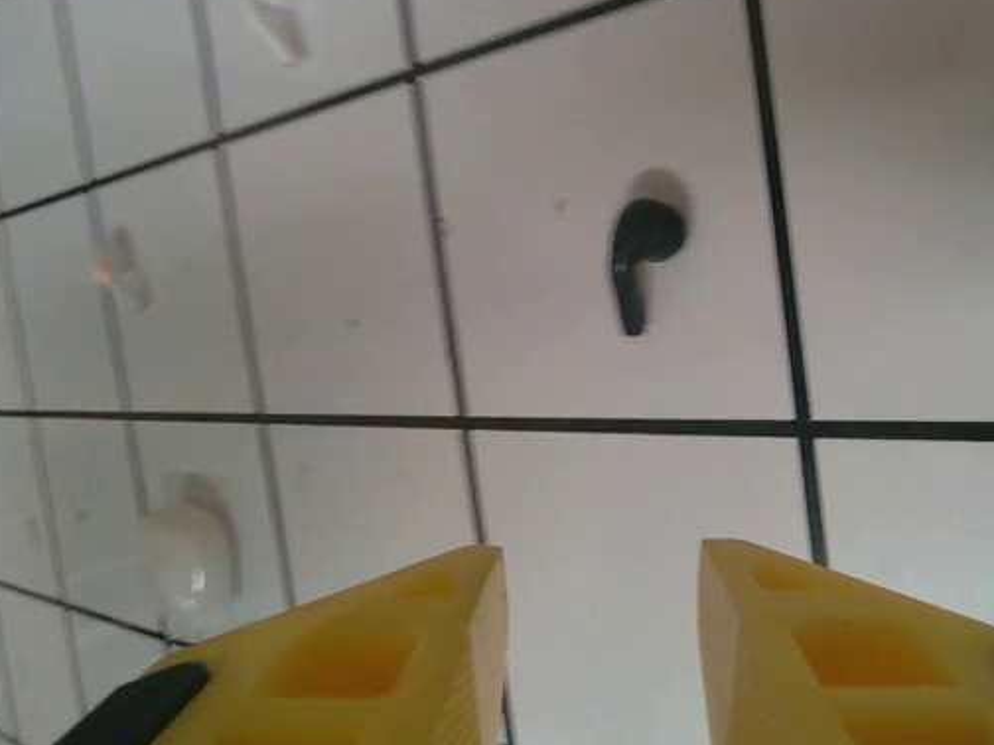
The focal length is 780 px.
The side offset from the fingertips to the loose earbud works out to 1 centimeter to the right.
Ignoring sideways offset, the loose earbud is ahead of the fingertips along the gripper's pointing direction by 10 centimeters.
